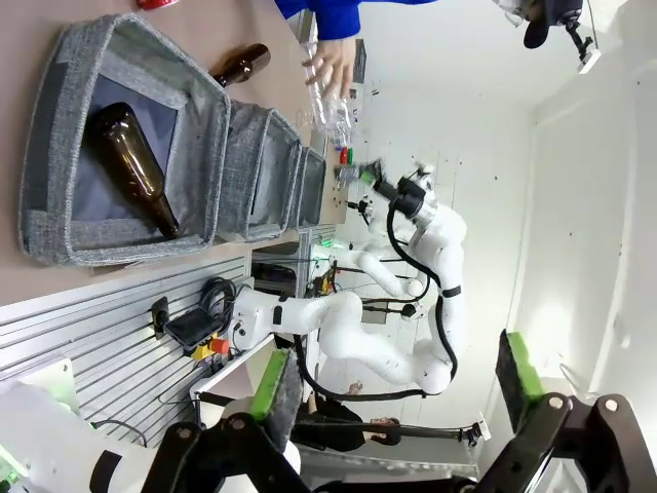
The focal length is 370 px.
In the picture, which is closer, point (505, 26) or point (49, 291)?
point (49, 291)

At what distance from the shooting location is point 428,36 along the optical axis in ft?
7.64

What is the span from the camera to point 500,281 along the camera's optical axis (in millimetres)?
3132

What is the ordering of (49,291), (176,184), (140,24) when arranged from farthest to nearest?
(176,184)
(49,291)
(140,24)

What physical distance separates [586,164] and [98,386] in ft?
8.94

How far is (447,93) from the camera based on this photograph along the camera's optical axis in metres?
3.04

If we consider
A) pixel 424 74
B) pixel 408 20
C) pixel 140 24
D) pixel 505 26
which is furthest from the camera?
pixel 424 74

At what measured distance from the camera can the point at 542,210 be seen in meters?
2.73

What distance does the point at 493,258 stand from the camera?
3.13 m

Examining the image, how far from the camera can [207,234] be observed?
1.660ft

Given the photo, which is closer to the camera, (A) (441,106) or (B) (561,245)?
(B) (561,245)

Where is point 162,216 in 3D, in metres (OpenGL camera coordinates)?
(-0.210, 0.046, -0.439)

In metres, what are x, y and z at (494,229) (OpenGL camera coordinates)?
(1.484, 0.203, -3.102)

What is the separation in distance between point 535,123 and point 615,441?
3.54m

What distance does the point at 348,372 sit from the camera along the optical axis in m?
3.30

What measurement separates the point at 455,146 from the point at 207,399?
9.704ft

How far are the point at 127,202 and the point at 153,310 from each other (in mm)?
379

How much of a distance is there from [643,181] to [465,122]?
1865 mm

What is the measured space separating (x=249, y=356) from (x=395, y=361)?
452 mm

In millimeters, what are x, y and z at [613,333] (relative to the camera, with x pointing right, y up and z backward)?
(1584, -450, -1601)

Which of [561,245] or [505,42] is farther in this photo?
[561,245]

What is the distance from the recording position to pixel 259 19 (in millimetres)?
671

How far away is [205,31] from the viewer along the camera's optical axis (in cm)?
49.5
